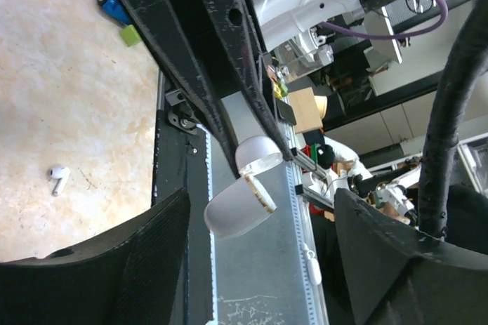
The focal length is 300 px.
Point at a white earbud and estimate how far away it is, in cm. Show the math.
Location: (60, 170)
Endpoints: (59, 166), (59, 194)
Size in the image = 194 - 166 = 28 px
Physical size ≈ 3.0 cm
Distance = focal length * physical size / size in the image = 300 * 3.0 / 28 = 32.1 cm
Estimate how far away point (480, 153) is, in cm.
330.3
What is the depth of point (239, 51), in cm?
15.9
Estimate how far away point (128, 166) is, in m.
0.42
